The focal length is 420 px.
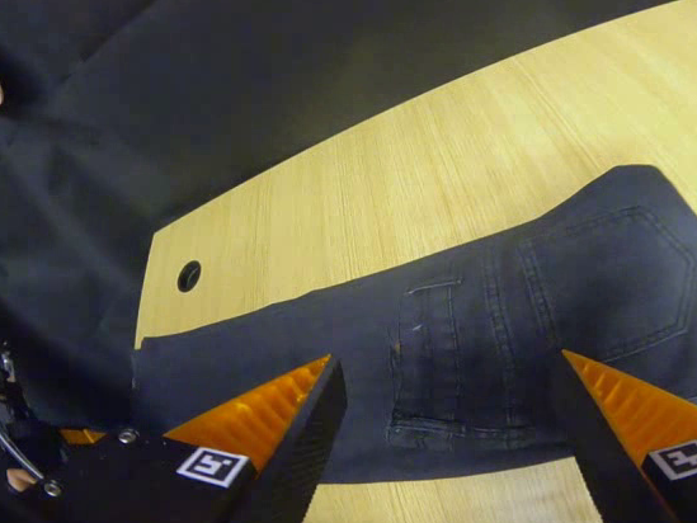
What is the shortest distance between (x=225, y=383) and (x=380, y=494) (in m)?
0.20

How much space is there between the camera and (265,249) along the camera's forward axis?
19.13 inches

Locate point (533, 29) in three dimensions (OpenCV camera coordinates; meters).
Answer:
(0.202, -0.298, 0.357)

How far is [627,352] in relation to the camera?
203mm

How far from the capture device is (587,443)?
99 mm

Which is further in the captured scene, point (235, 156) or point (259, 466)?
point (235, 156)

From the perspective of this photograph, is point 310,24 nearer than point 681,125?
No

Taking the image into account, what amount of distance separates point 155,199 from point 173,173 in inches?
3.17

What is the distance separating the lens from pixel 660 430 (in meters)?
0.08

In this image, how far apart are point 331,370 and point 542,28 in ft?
1.51

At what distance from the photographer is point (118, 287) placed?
2.332ft

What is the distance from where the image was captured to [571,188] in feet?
1.00

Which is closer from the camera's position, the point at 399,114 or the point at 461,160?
the point at 461,160

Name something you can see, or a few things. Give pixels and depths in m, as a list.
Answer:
- back pocket (618, 287): 0.223 m

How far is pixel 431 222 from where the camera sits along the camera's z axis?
374mm

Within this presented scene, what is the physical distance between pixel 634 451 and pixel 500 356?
0.604ft

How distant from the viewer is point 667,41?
293 mm

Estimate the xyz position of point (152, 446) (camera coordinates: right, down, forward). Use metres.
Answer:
(-0.056, 0.058, 0.090)
